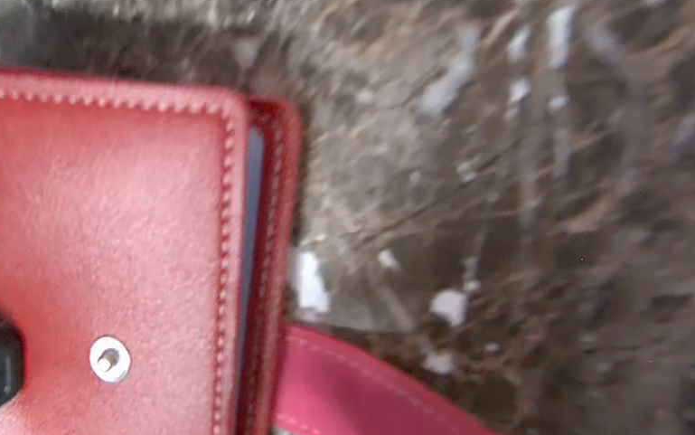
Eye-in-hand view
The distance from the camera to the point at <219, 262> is 10.8 centimeters.
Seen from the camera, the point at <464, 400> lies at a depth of 12.1 centimeters.
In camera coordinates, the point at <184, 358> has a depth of 11.3 centimeters.
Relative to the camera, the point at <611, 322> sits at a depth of 11.4 centimeters.
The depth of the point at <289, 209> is 11.7 centimeters.
